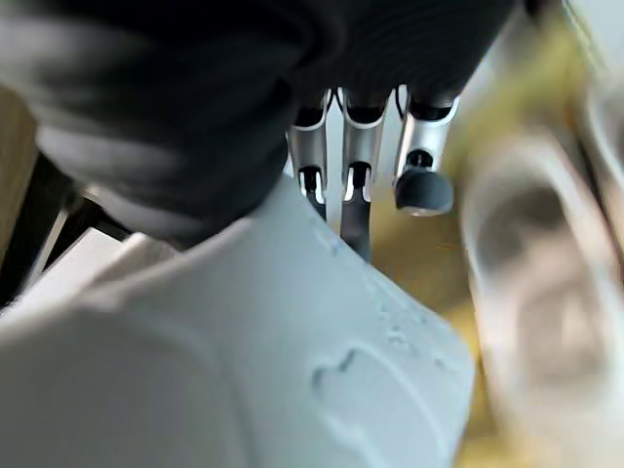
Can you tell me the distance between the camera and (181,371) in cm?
4.4

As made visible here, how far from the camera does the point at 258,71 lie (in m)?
0.048

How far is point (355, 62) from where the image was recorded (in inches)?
2.44

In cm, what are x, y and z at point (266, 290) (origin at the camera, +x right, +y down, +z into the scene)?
(-0.6, 0.9, 6.2)

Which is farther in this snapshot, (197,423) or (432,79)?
(432,79)

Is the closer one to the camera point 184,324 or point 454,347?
point 184,324

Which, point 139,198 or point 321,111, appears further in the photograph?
point 321,111

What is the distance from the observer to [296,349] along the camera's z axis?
0.061 meters

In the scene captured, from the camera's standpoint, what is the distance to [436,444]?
71mm

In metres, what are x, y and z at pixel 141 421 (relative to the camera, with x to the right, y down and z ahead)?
(-0.020, 0.022, 0.039)

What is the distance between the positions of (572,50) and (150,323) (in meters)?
0.364

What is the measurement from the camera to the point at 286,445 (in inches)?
2.18

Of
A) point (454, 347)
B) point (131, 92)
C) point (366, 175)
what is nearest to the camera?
point (131, 92)

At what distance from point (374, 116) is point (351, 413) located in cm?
10.5

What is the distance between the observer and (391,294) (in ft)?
0.331

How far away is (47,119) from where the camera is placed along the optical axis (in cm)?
4.0

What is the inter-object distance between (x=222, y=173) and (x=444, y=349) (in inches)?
3.72

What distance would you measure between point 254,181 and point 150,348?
0.035 meters

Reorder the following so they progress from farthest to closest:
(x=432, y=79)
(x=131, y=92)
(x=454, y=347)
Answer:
1. (x=454, y=347)
2. (x=432, y=79)
3. (x=131, y=92)

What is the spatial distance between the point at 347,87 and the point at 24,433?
8.6 centimetres

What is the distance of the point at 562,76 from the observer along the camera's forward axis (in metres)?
0.253

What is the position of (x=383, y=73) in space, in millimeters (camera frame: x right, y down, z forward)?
(19, -39, 68)

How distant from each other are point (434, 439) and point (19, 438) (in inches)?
3.13
